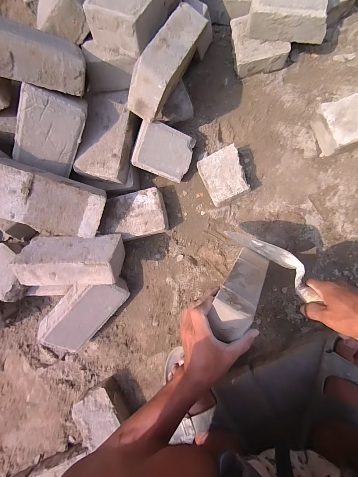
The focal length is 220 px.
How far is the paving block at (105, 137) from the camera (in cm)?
51.2
